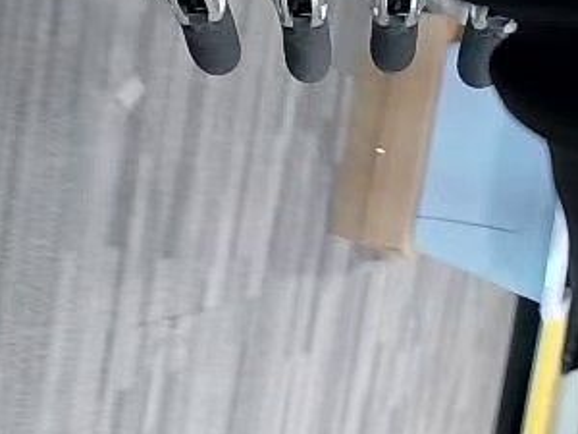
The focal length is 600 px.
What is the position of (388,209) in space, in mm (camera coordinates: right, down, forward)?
(168, -13, 1005)

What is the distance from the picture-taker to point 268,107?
85.8 centimetres

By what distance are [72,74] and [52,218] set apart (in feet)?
0.50

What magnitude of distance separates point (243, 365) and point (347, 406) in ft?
1.22

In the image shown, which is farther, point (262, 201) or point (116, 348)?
point (262, 201)

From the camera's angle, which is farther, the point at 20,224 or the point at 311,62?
the point at 20,224

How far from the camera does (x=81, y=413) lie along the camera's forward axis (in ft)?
2.48

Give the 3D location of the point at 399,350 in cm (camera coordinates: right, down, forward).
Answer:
(25.2, 30.0, 136.0)

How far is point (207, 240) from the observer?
2.743 feet

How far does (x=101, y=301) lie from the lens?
2.403 feet

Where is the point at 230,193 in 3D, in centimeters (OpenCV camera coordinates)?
(-8.1, -3.3, 84.6)

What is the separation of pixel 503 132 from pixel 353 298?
1.445 feet

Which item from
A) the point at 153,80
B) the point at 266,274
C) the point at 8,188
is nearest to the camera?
the point at 8,188

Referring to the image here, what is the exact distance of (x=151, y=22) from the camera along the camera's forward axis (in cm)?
68.3

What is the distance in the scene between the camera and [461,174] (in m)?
0.93

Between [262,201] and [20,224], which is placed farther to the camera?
[262,201]

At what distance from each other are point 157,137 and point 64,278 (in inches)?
7.45

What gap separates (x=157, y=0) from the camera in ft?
2.24

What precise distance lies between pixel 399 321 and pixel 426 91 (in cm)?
57.2

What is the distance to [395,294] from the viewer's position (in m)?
1.29

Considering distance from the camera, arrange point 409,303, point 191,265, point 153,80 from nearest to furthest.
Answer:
point 153,80
point 191,265
point 409,303

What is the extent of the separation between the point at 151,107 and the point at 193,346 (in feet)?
1.14

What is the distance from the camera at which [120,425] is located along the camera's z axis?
31.72 inches
